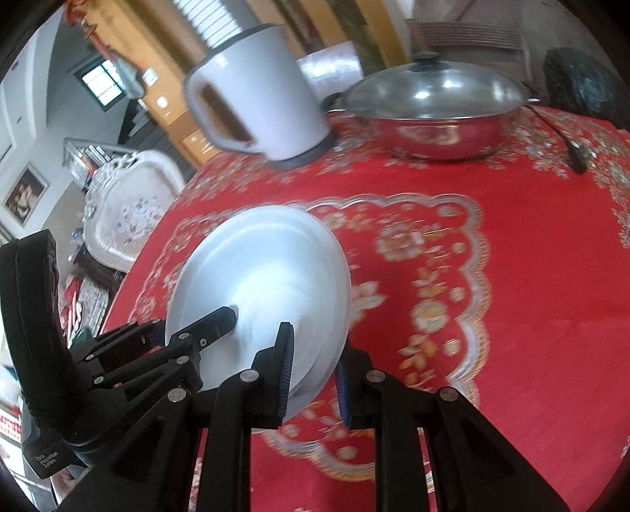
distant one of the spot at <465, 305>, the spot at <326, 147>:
The spot at <326, 147>.
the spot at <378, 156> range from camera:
30.5 centimetres.
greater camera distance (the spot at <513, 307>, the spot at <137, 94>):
The spot at <137, 94>.
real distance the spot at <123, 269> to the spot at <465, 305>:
105.3 centimetres.
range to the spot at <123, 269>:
75.3 centimetres.
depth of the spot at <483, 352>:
13.6 centimetres.
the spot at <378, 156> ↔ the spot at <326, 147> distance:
10.2 centimetres.
